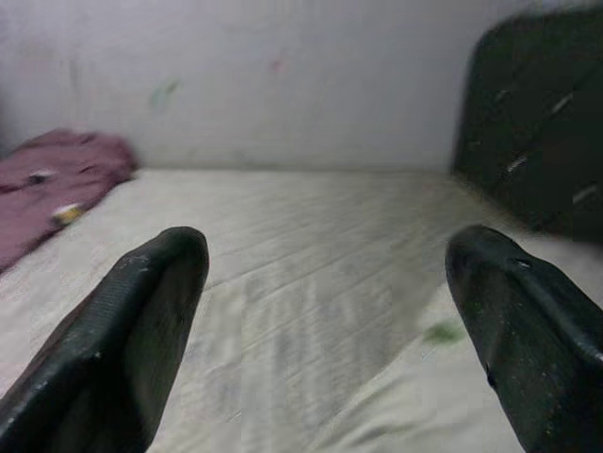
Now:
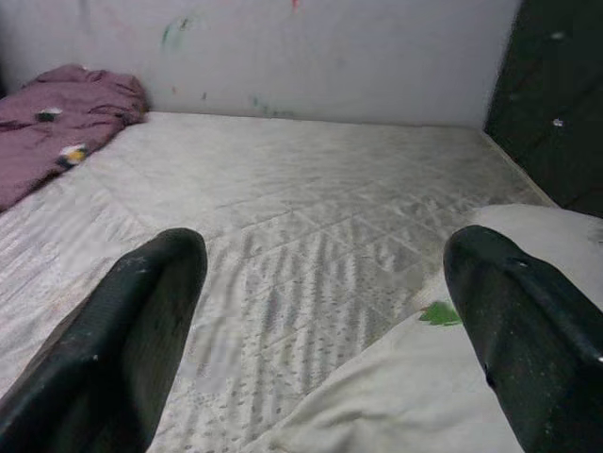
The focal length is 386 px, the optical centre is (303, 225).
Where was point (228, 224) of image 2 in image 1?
[228, 271]
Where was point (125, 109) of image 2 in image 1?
[115, 169]
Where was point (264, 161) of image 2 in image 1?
[254, 211]
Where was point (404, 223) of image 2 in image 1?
[394, 259]
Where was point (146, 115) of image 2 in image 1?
[135, 173]
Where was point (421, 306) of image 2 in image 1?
[424, 330]
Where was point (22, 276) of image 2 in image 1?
[29, 335]
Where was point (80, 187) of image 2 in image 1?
[77, 244]
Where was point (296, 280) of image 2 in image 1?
[299, 320]
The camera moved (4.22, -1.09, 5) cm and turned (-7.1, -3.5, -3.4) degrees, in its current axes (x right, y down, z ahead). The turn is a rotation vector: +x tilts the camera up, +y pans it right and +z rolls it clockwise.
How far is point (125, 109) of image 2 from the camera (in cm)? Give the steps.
Same point in image 1: (115, 169)
Lens distortion: small
Corrected for the turn = (115, 169) rotated by (7.1, 3.5, 3.4) degrees = (144, 111)
Disparity in x = 144 − 125 = 19 px
Pixels from centre = 144 − 303 = -159 px
Depth = (focal length × move right − pixels from centre × move ahead) ÷ disparity = (386 × 4.22 − (-159) × 5) ÷ 19 = (1628.92 − (-795)) ÷ 19 = 2423.92 ÷ 19 = 127.6 cm
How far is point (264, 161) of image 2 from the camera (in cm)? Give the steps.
Same point in image 1: (254, 211)
Lens distortion: small
Corrected for the turn = (254, 211) rotated by (7.1, 3.5, 3.4) degrees = (280, 161)
Disparity in x = 280 − 264 = 16 px
Pixels from centre = 280 − 303 = -23 px
Depth = (focal length × move right − pixels from centre × move ahead) ÷ disparity = (386 × 4.22 − (-23) × 5) ÷ 16 = (1628.92 − (-115)) ÷ 16 = 1743.92 ÷ 16 = 109.0 cm
